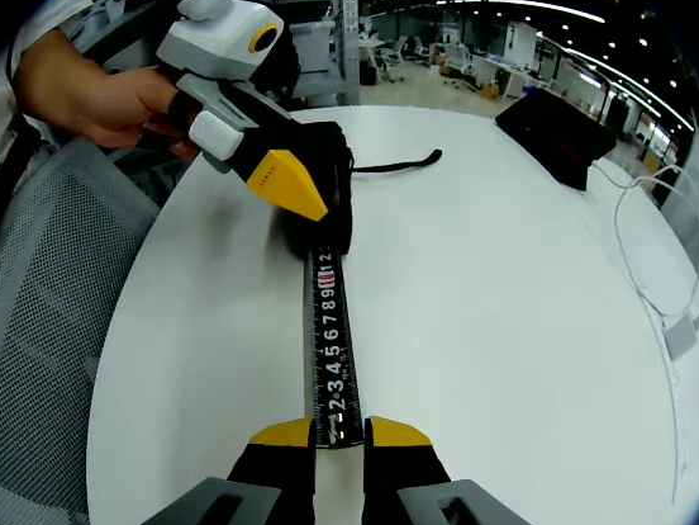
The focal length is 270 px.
> How far from the spot at pixel column 494, row 244 is the blade at column 328, row 330?
a: 171 mm
b: 108 mm
a
> Identify whichever of the spot at pixel column 459, row 403 and the spot at pixel column 494, row 244 lies farther from the camera.
a: the spot at pixel column 459, row 403
b: the spot at pixel column 494, row 244
b
> farther from camera: the spot at pixel column 441, row 420 or the spot at pixel column 441, row 335?
a: the spot at pixel column 441, row 420
b: the spot at pixel column 441, row 335
b
> The blade at column 328, row 330: less than 90 mm from camera?
a: Yes
b: No
b
